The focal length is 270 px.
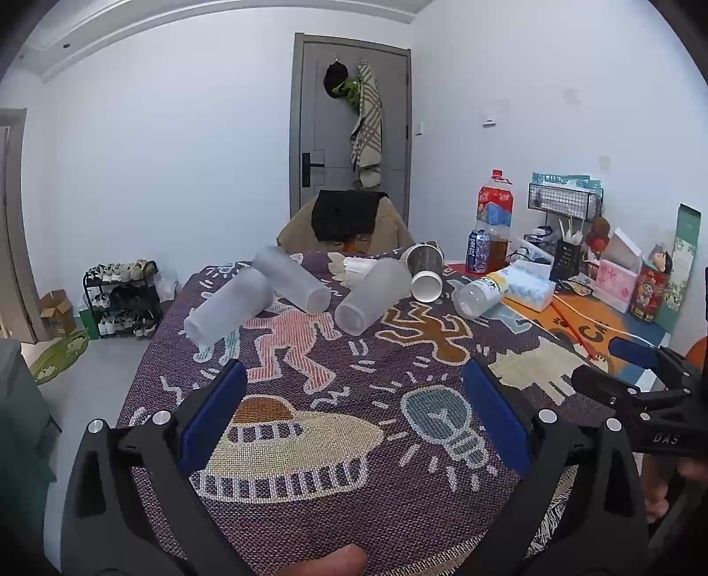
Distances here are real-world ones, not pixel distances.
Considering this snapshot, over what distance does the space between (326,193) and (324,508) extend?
1.194m

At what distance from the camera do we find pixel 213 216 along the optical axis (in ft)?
5.308

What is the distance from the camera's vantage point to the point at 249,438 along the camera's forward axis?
0.747ft

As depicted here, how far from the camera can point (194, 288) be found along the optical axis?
1.675ft

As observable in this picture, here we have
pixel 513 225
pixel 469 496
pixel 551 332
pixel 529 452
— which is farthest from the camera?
pixel 513 225

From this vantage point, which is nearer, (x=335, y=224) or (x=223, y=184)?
(x=335, y=224)

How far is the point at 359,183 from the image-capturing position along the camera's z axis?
5.779 feet

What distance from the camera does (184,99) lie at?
48.42 inches

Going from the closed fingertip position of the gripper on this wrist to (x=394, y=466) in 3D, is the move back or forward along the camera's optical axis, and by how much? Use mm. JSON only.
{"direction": "forward", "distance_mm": 78}

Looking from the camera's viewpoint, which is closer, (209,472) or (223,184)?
(209,472)

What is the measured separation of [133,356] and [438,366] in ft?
6.160

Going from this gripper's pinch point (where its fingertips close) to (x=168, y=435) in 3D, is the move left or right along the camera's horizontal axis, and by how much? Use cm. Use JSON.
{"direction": "left", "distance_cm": 5.5}

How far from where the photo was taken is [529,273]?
1.714ft

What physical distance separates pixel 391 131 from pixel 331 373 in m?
1.905

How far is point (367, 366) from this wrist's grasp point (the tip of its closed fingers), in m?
0.227

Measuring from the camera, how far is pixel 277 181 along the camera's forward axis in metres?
1.680

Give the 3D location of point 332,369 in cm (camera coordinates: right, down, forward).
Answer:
(-2.8, 11.1, 34.1)

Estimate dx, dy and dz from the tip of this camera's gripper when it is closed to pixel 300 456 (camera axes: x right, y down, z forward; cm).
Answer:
(-5.0, 12.7, 8.5)

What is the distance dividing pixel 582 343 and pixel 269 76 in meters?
2.058

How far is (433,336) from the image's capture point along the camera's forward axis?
413 mm

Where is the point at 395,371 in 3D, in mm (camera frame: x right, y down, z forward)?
(54, 115, 339)

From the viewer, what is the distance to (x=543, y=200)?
0.744m

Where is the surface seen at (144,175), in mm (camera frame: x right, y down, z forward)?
(-1417, -729, 1325)

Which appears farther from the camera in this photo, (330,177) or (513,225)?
(330,177)

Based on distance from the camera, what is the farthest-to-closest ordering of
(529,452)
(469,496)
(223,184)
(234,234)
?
(234,234) → (223,184) → (469,496) → (529,452)

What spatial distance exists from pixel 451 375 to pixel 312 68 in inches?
77.38

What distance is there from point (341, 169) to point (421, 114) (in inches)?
27.86
